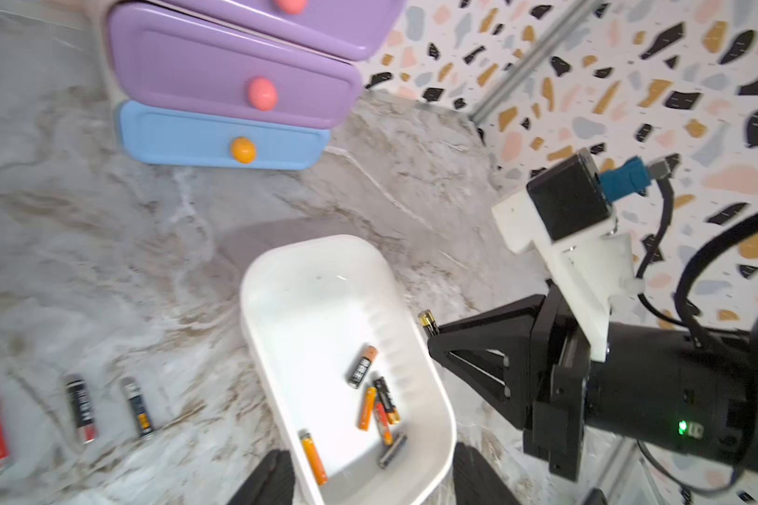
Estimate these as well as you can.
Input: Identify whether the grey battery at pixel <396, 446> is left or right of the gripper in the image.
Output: right
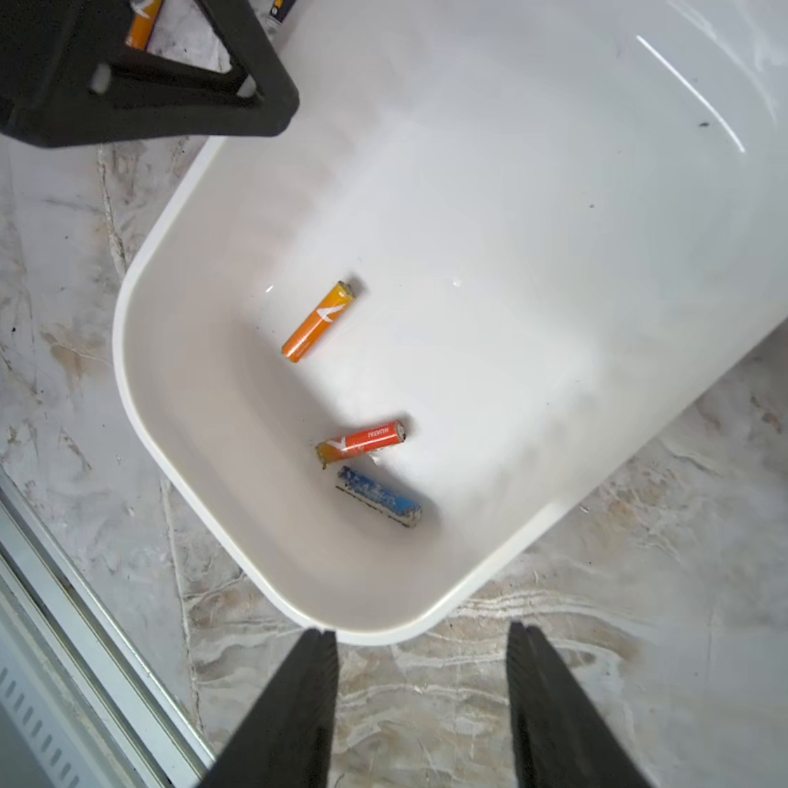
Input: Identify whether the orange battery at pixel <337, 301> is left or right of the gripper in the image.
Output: left
